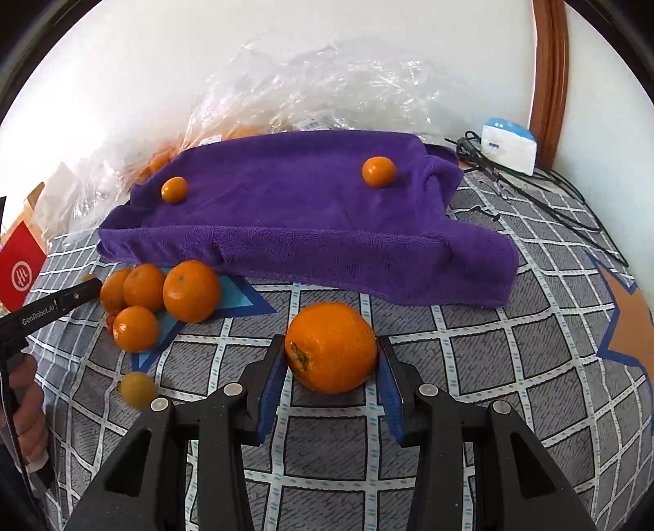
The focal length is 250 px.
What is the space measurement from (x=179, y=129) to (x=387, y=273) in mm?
457

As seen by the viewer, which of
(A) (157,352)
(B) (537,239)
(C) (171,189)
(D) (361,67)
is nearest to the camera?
(A) (157,352)

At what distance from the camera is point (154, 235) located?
16.0cm

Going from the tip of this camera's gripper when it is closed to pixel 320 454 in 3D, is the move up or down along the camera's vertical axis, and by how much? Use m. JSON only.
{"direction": "down", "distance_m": 0.042}

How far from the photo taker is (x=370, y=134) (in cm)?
25.8

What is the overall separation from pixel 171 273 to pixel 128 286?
0.044 metres

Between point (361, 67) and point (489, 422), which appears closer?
point (489, 422)

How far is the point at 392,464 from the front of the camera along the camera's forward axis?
8.7cm

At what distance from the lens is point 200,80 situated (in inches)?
12.56

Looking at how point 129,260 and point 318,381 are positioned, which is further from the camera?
point 129,260

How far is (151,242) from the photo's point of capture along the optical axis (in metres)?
0.164

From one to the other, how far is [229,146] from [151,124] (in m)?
0.308

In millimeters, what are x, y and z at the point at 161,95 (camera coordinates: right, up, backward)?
(-352, 377, -324)

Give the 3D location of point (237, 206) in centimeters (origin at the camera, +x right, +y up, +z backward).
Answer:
(-9.0, 6.8, -22.3)

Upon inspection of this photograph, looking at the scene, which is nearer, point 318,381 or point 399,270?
point 318,381

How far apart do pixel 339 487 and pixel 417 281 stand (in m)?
0.112

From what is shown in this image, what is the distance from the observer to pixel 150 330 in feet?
0.415

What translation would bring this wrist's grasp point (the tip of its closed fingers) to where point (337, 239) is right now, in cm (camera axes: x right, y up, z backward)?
(0.2, 5.7, -0.5)

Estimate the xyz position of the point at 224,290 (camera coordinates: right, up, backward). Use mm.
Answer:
(-74, -9, -163)

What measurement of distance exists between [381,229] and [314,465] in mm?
157

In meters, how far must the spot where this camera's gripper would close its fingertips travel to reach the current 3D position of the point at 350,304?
0.029

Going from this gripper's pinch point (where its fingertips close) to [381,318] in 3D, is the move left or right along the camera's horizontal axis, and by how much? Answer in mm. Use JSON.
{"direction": "right", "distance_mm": 27}

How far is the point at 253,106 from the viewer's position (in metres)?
0.334

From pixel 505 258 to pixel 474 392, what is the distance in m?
0.077

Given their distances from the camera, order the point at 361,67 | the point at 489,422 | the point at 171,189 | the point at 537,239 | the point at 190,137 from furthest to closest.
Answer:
the point at 190,137, the point at 361,67, the point at 171,189, the point at 537,239, the point at 489,422

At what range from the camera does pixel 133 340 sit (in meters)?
0.118

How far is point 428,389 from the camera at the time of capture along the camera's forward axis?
0.073 meters
